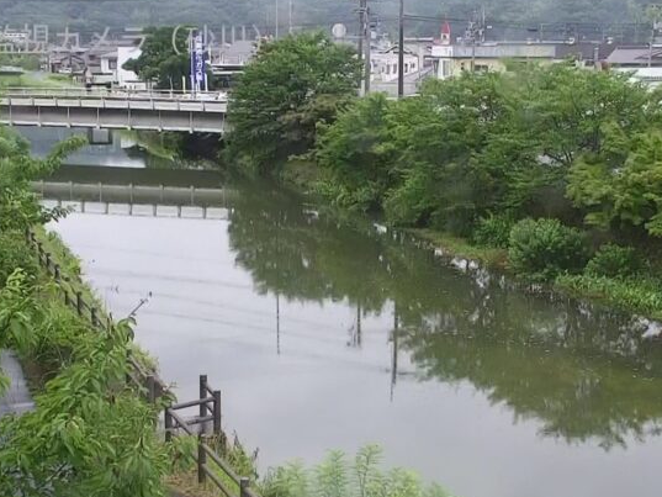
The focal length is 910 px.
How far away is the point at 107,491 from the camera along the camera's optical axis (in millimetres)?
3794

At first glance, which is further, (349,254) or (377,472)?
(349,254)

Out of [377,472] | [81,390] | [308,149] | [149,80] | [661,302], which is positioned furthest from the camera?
[149,80]

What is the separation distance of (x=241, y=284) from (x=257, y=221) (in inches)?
305

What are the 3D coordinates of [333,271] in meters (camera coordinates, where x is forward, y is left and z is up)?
(20.06, -0.05, -0.52)

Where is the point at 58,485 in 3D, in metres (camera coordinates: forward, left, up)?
(3.92, 1.18, -1.02)

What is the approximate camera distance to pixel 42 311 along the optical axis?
3916mm

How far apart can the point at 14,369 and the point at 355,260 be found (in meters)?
11.5

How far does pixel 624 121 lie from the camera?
1828 centimetres

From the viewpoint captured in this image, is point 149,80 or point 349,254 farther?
point 149,80

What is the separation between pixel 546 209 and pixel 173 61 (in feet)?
118

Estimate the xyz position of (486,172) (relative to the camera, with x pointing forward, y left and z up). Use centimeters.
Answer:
(2100, -356, 175)

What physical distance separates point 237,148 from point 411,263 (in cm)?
1805

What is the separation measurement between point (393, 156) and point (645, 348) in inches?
478

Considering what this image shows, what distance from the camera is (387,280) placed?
62.5ft

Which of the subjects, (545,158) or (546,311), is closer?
(546,311)

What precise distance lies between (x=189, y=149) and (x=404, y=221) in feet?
74.8

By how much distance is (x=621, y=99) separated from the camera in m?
18.2

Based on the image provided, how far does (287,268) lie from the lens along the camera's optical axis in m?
20.5

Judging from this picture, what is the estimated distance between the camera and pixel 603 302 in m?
16.4

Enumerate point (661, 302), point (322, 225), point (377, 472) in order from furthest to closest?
1. point (322, 225)
2. point (661, 302)
3. point (377, 472)

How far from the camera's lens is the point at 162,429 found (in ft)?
28.8

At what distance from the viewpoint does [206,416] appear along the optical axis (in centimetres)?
935
